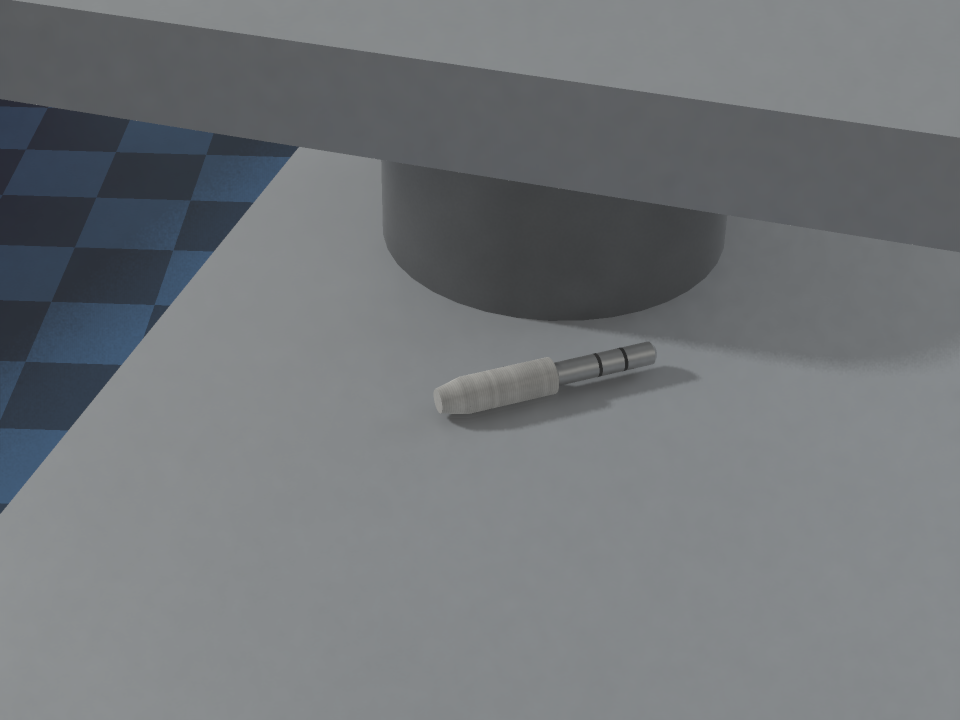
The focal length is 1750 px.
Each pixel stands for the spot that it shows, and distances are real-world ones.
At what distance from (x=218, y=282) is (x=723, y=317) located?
14.5cm

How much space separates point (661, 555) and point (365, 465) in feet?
0.26

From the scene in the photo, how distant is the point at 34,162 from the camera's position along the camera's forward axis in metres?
0.59

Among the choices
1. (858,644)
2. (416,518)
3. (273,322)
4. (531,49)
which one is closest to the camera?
(531,49)

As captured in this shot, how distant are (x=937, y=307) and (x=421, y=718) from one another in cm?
21.4

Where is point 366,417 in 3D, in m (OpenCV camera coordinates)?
(-0.029, 0.015, 0.456)

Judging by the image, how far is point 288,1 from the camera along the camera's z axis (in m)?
0.23

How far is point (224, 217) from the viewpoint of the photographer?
1.857 ft

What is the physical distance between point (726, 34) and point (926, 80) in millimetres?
26

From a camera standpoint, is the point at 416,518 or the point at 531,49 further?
the point at 416,518

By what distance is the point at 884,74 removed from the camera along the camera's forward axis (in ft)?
0.70

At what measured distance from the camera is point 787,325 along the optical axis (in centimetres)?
49.3

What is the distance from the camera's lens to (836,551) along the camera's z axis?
1.362 ft

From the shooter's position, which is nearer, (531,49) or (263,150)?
(531,49)

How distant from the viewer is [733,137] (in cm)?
20.8

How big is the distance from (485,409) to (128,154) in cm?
20.6

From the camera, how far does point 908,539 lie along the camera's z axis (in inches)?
16.49

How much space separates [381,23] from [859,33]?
61 millimetres

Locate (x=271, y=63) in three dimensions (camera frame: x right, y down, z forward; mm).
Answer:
(-26, -37, 221)

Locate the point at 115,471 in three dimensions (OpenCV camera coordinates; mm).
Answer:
(-91, 28, 436)

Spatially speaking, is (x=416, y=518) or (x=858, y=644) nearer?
(x=858, y=644)

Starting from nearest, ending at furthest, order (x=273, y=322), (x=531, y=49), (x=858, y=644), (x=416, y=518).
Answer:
1. (x=531, y=49)
2. (x=858, y=644)
3. (x=416, y=518)
4. (x=273, y=322)

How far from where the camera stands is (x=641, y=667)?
0.38 m
